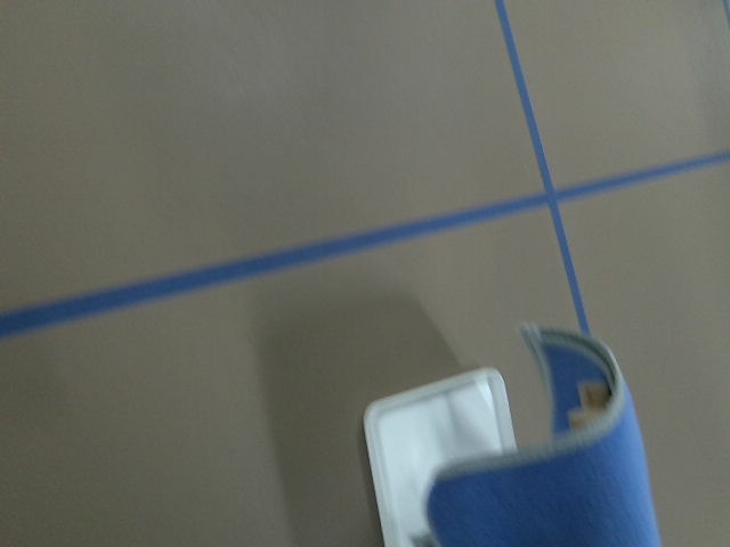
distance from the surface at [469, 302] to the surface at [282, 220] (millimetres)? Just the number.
144
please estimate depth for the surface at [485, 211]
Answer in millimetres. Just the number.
376
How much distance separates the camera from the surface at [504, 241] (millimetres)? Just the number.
384
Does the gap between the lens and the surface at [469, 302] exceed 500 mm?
No
